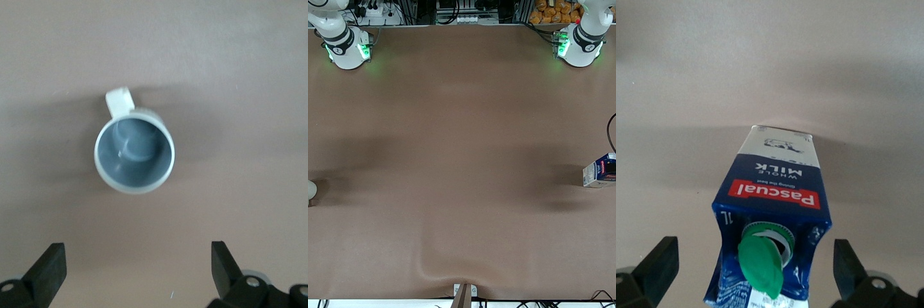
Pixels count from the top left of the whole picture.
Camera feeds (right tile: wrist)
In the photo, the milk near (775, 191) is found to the right of the gripper.
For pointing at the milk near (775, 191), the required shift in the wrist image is up.
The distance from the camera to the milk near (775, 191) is 6.7 in.
